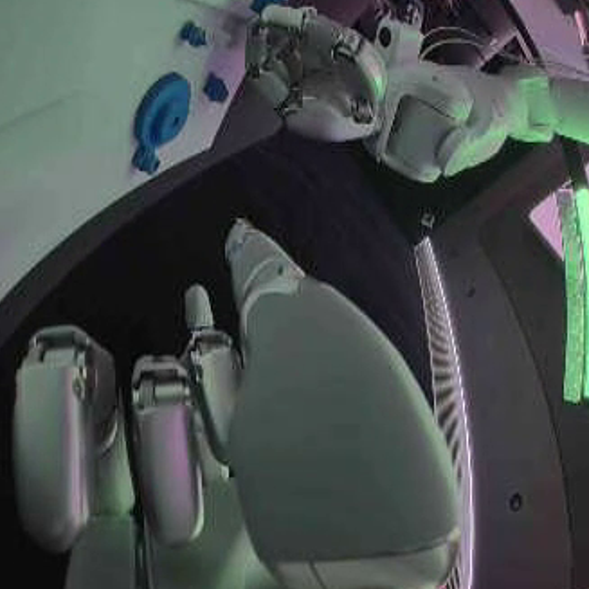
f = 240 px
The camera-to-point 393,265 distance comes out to 2.10 m.
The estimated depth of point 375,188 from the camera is 2.62 m.
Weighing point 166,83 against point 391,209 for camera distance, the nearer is point 166,83.
